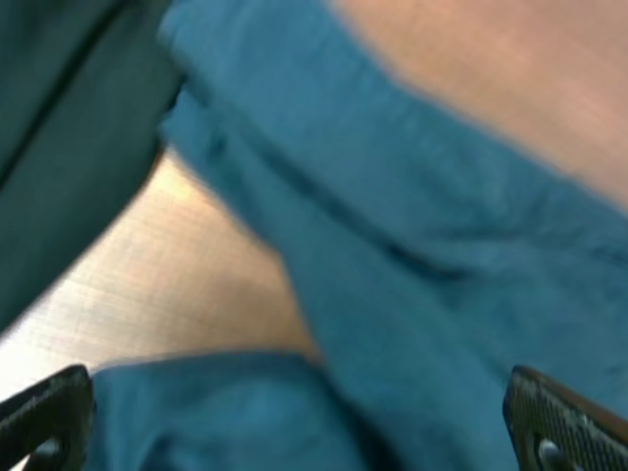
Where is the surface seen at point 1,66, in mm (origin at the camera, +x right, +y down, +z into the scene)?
(-159, -86, 210)

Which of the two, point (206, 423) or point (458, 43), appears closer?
point (206, 423)

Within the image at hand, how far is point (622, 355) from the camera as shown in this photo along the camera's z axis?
35.0 cm

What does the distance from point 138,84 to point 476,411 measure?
0.989 feet

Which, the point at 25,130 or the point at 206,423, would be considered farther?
the point at 206,423

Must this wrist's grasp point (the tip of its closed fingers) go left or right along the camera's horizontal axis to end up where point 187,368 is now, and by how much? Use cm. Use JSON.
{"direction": "left", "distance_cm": 7.2}

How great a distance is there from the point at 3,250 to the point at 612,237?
1.426ft

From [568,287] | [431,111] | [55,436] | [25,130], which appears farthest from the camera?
[568,287]

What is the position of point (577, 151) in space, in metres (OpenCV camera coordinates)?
(0.224, -0.072, 0.365)

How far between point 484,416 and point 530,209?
0.522 feet

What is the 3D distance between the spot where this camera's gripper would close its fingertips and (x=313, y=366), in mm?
187

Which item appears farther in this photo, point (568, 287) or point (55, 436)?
point (568, 287)

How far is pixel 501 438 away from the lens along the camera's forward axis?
11.46 inches

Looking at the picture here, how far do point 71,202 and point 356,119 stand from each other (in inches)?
7.47

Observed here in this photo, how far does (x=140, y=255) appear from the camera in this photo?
0.248 meters

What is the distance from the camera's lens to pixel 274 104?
0.282 m

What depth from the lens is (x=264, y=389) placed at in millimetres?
256

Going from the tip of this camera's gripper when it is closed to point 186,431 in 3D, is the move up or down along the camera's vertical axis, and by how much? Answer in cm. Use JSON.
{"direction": "down", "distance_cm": 7.9}

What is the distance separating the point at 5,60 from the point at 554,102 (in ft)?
1.284

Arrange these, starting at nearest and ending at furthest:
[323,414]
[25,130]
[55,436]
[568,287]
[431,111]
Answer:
1. [55,436]
2. [25,130]
3. [323,414]
4. [431,111]
5. [568,287]

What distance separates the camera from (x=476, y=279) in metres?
0.316

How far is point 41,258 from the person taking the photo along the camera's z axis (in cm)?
22.1

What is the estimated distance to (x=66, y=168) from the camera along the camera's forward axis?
0.734ft

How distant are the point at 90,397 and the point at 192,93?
0.697ft

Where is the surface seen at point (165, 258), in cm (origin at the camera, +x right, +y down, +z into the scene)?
(-8.9, 1.4, 25.3)

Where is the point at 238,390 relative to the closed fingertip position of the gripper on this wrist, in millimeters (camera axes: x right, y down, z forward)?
(-42, 59, 157)

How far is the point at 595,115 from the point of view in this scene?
0.375 meters
